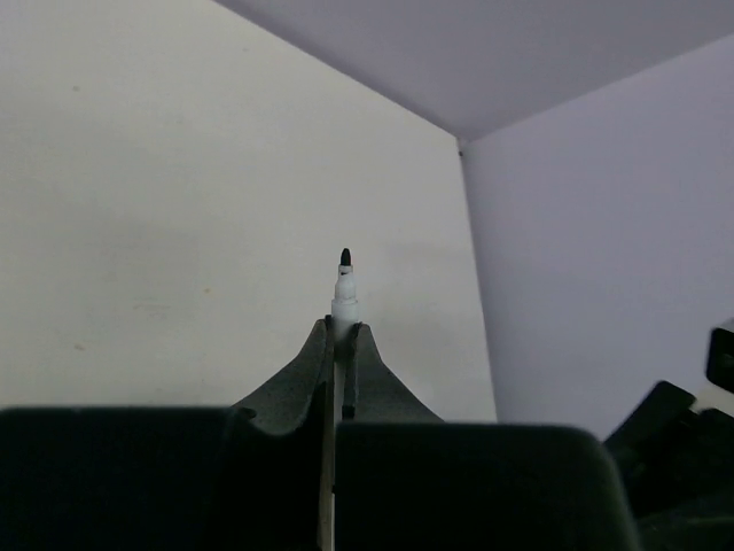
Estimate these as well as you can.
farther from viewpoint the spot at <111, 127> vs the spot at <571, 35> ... the spot at <571, 35>
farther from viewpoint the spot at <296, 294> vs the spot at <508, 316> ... the spot at <508, 316>
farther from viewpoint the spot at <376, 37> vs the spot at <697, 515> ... the spot at <376, 37>
